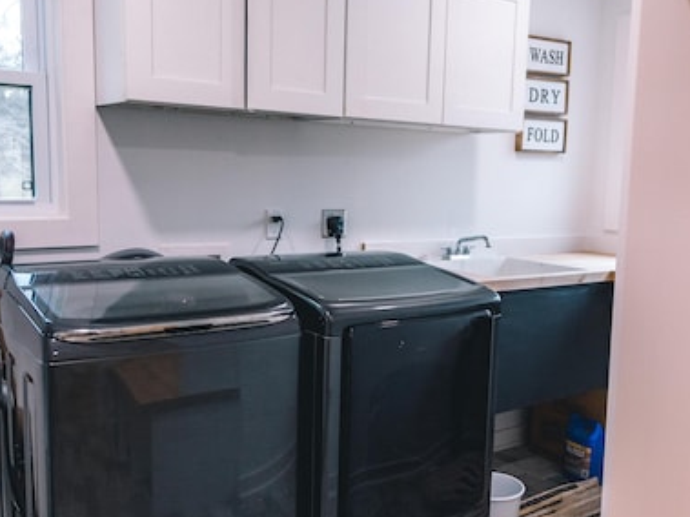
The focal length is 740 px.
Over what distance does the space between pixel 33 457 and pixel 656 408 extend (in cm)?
139

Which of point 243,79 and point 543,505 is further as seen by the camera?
point 543,505

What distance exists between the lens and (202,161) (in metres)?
2.63

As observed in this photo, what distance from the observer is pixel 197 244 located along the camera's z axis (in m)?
2.64

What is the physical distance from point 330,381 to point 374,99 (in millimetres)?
1104

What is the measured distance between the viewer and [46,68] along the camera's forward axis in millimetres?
2412

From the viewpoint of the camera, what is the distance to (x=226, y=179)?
2.67 meters

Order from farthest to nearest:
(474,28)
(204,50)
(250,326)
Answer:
(474,28), (204,50), (250,326)

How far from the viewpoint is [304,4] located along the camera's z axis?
244cm

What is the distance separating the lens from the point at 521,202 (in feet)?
11.6

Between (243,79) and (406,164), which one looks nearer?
(243,79)

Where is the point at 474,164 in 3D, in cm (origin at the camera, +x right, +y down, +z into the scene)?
(59, -42, 334)

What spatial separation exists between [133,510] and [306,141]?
1.52 meters

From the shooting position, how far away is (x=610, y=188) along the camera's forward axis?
12.0 ft

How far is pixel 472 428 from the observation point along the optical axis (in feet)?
7.46

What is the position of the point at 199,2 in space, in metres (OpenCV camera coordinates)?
(-0.42, -0.75, 2.25)

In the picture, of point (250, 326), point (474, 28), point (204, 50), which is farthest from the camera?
point (474, 28)

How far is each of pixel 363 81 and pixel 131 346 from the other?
1.32 metres

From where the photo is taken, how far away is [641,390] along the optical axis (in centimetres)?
140

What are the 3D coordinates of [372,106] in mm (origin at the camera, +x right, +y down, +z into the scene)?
(99, -533, 2627)

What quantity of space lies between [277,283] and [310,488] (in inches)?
23.2

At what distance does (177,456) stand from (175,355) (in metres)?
0.25

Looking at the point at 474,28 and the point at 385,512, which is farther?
the point at 474,28
